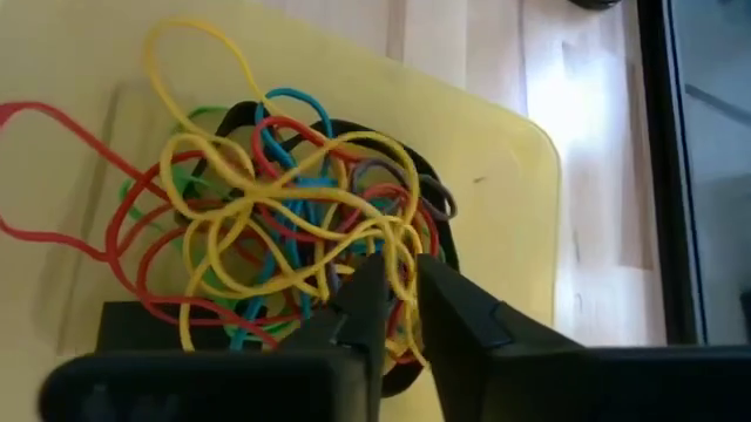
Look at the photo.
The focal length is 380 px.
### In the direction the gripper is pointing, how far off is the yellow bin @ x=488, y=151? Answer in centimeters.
13.4cm

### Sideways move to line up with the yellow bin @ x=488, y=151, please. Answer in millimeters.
59mm to the right

